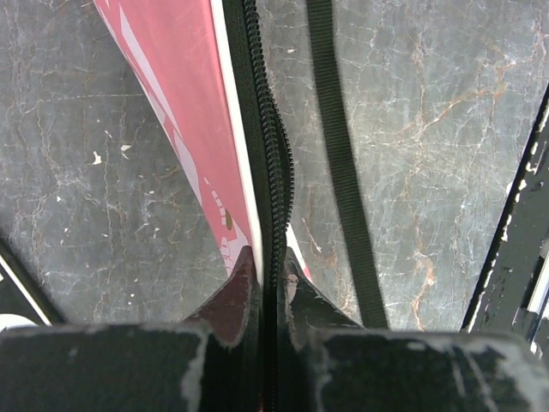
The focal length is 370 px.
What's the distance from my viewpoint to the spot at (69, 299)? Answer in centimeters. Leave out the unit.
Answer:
31.3
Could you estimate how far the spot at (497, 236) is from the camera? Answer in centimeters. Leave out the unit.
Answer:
33.3
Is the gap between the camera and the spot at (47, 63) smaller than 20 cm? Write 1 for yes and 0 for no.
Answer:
0
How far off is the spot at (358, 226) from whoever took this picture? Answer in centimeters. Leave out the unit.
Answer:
32.4
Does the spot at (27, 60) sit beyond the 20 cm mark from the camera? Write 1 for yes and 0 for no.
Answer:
1
